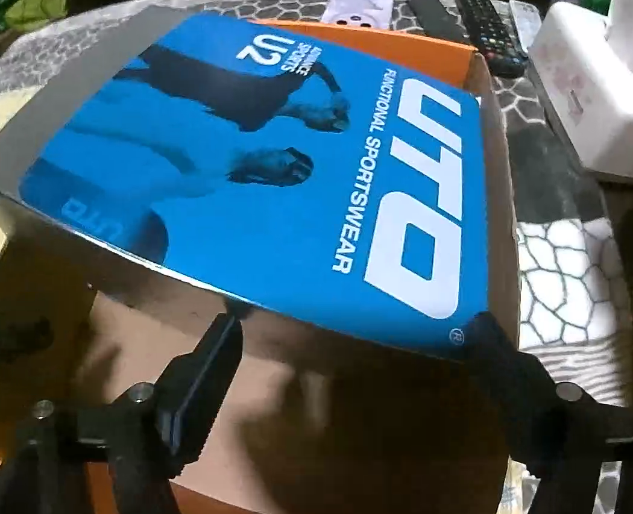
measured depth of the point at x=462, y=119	172 millimetres
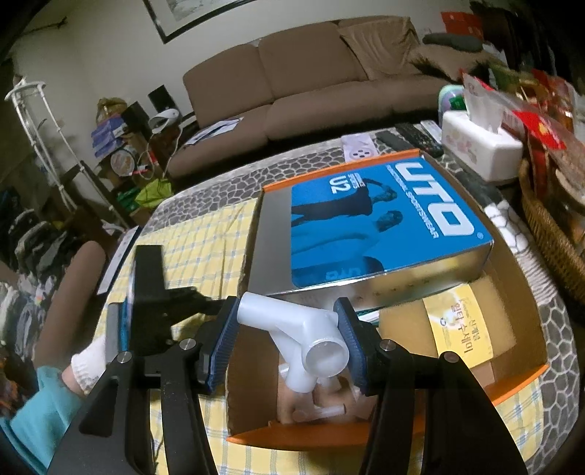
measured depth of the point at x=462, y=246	145 millimetres
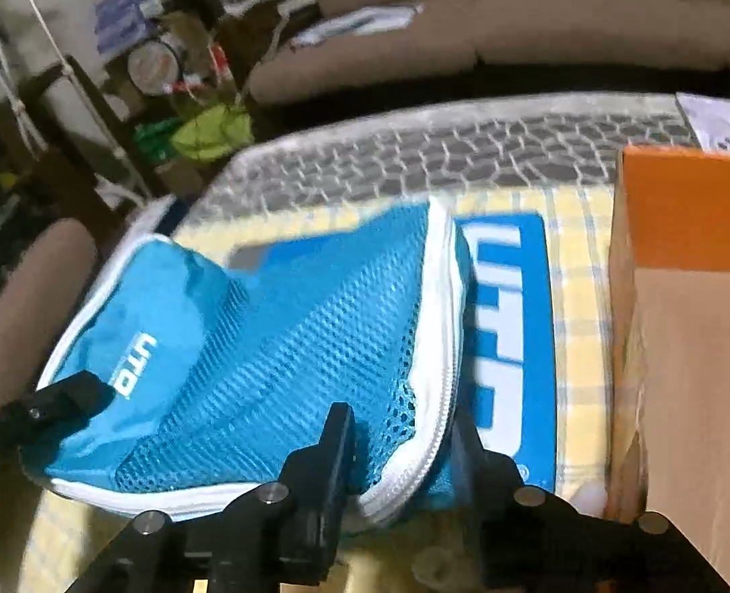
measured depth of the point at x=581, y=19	679 millimetres
